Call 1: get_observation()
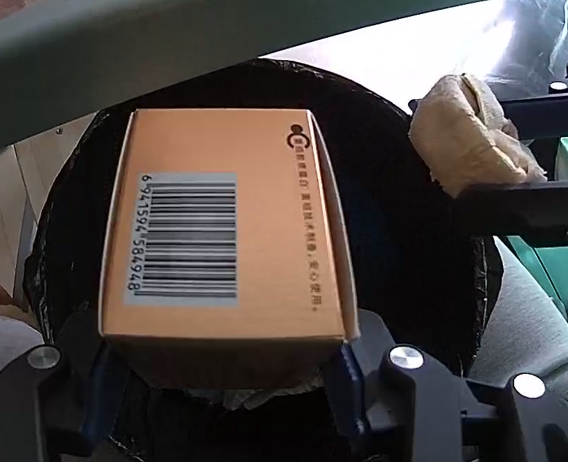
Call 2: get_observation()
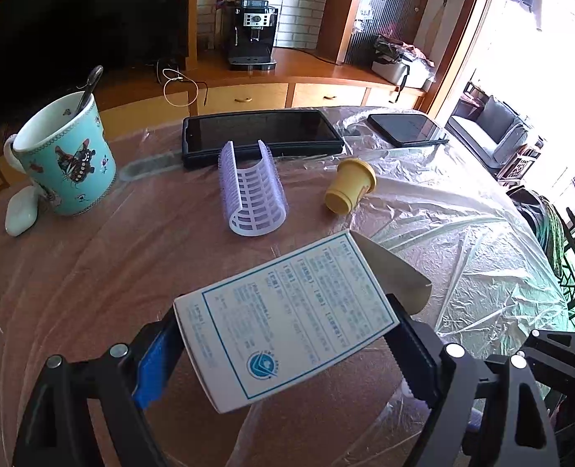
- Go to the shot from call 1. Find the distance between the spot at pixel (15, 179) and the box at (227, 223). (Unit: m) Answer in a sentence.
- The vector from the spot at pixel (15, 179) to the box at (227, 223) has a length of 0.916 m.
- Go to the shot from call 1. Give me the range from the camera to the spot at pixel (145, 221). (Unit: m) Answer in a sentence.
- In camera coordinates, the spot at pixel (145, 221) has a depth of 0.085 m.
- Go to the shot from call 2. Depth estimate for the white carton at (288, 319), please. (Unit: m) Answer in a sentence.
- Along the camera's viewing axis, the white carton at (288, 319) is 0.087 m out.
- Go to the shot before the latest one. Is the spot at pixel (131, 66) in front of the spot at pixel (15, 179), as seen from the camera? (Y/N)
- Y
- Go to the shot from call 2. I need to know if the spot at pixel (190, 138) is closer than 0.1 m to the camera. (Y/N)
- N
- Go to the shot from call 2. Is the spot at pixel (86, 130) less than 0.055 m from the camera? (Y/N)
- N
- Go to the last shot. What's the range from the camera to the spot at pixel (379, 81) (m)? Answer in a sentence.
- Relative to the camera, the spot at pixel (379, 81) sits at a depth of 1.200 m.
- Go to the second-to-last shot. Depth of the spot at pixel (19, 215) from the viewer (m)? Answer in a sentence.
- From the look of it, the spot at pixel (19, 215) is 0.772 m from the camera.
